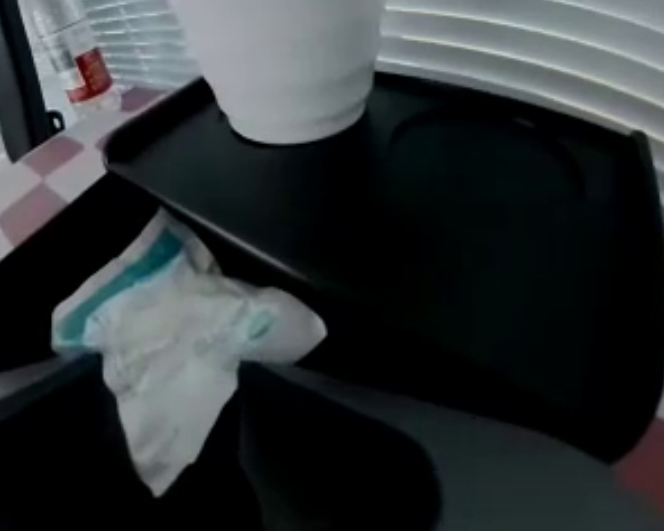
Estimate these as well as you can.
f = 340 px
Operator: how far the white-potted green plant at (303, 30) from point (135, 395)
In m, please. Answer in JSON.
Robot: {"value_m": 0.158}
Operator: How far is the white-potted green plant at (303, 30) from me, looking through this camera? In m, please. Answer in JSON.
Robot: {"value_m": 0.108}
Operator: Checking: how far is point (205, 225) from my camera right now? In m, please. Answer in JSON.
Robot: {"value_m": 0.130}
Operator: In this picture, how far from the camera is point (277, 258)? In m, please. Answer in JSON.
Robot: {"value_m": 0.122}
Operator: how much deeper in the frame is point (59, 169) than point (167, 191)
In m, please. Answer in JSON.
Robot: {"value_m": 0.124}
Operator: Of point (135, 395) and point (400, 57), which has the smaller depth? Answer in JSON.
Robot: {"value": "point (135, 395)"}
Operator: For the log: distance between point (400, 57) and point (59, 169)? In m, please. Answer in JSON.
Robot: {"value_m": 0.358}
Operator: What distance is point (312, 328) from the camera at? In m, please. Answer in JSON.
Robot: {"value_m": 0.137}
